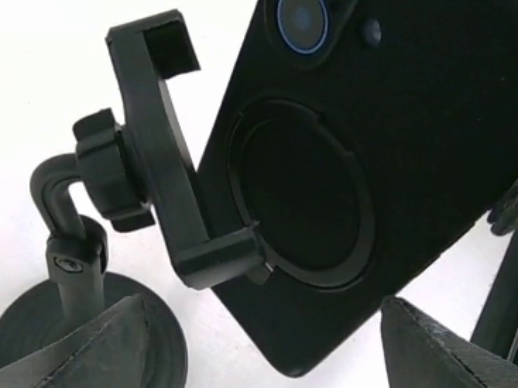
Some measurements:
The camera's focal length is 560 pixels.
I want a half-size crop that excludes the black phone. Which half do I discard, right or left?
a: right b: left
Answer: a: right
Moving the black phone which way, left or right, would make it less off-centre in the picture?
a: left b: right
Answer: a: left
